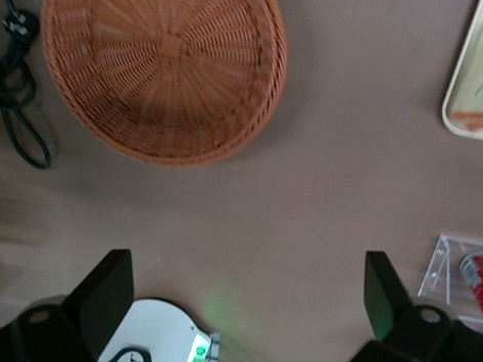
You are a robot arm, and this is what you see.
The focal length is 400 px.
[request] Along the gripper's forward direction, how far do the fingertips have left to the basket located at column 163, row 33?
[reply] Ignoring sideways offset, the basket located at column 163, row 33 is ahead of the fingertips along the tool axis by 13.9in.
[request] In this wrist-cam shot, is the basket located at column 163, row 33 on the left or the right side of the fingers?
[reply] In this image, the basket located at column 163, row 33 sits on the gripper's left.
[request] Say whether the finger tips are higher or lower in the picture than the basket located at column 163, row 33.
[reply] In the picture, the finger tips appear lower than the basket located at column 163, row 33.
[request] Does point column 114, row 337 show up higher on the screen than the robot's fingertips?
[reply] No.
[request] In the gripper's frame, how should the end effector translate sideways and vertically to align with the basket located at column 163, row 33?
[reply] The sideways and vertical offset from the gripper's axis to the basket located at column 163, row 33 is 5.2in left and 4.5in up.
